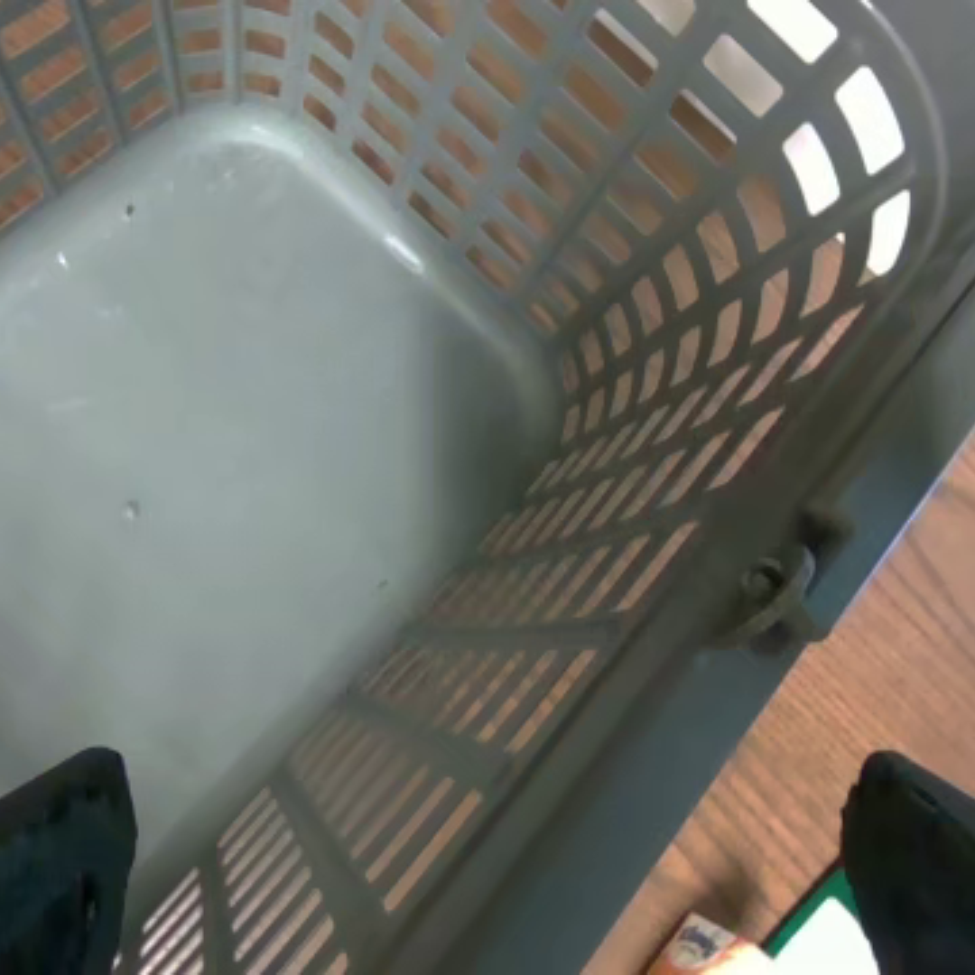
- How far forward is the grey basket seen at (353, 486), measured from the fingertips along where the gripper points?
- 27.7 cm
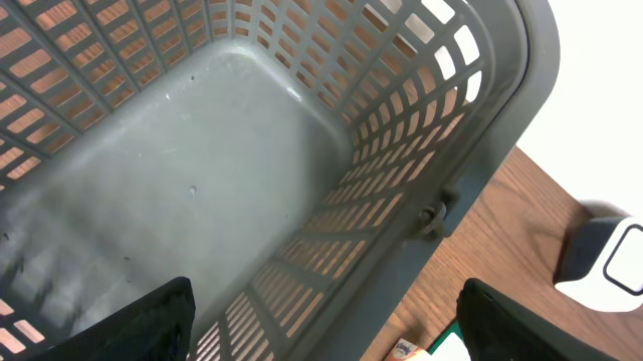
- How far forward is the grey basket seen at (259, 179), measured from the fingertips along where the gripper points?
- 27.3 cm
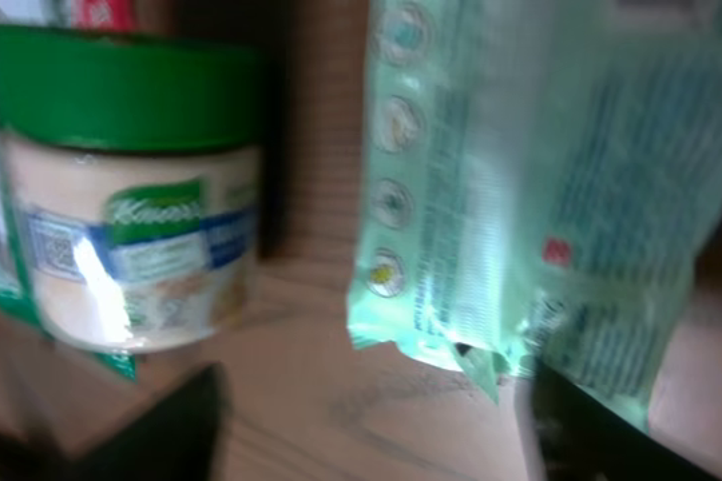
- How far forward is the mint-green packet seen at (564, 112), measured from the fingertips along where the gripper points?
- 1.0 cm
